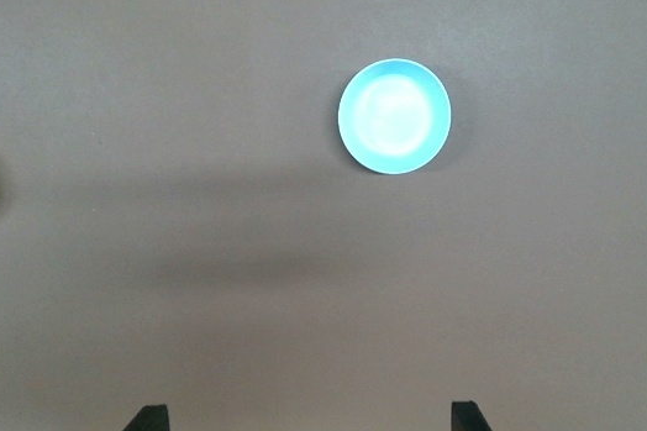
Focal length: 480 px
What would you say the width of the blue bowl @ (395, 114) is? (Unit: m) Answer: 0.123 m, roughly.
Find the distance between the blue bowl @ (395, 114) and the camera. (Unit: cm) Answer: Maybe 54.4 cm.
